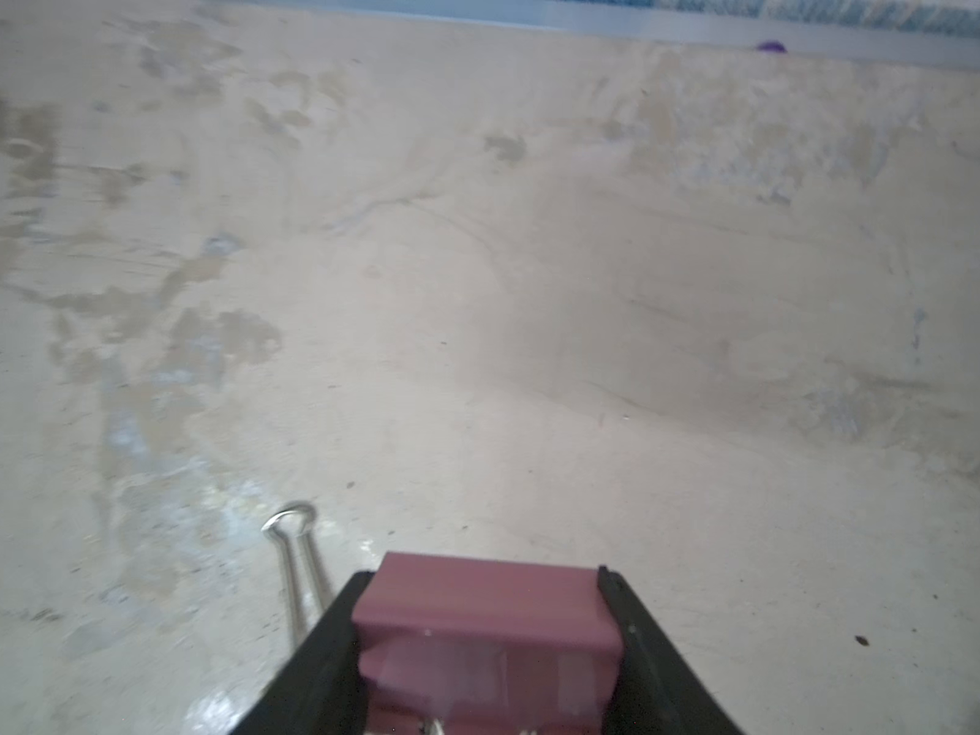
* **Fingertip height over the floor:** 3.9 in.
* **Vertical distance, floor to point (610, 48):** 0.0 in.
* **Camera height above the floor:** 7.9 in.
